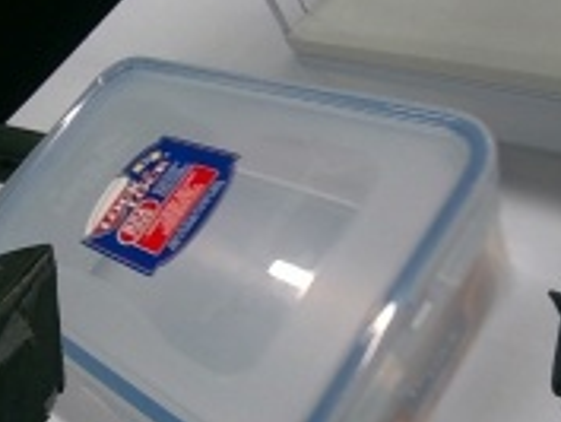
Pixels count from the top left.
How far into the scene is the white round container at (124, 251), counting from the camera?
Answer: no white round container visible
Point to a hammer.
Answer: no hammer visible
Point to any container, then give the depth in metres.
Answer: (261, 261), 0.202 meters
